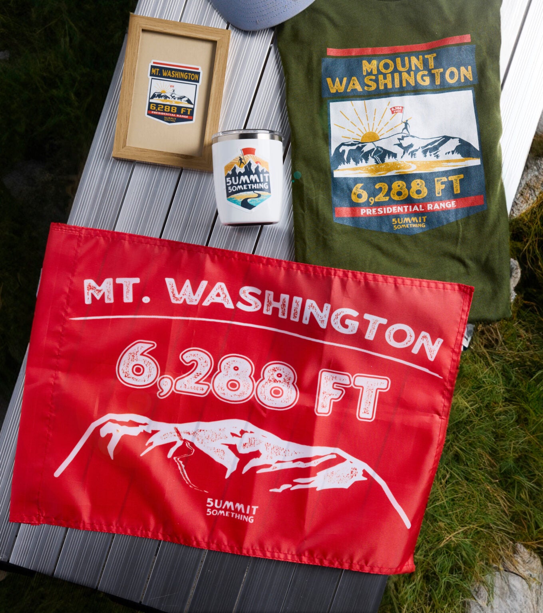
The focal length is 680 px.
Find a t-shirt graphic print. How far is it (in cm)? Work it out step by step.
Position in the image: (404, 135)
Edge pixels: (400, 47), (408, 233)
Span in the image = √((408 − 400)² + (233 − 47)²) = 186 px
True span ≈ 22.8 cm
Distance from the camera = focal length × true span / span in the image = 680 × 22.8 / 186 = 83.4 cm
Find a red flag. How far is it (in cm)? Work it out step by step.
Position in the image: (234, 401)
Edge pixels: (28, 375), (444, 426)
Span in the image = √((444 − 28)² + (426 − 375)²) = 419 px
True span ≈ 51.2 cm
Distance from the camera = focal length × true span / span in the image = 680 × 51.2 / 419 = 83.1 cm
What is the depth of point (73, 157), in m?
1.09
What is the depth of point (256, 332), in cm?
82.7
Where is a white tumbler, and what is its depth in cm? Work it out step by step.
Position in the image: (248, 176)
Edge pixels: (246, 130), (251, 223)
Span in the image = √((251 − 246)² + (223 − 130)²) = 93 px
True span ≈ 10.8 cm
Distance from the camera = focal length × true span / span in the image = 680 × 10.8 / 93 = 79.0 cm
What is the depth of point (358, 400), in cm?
82.8
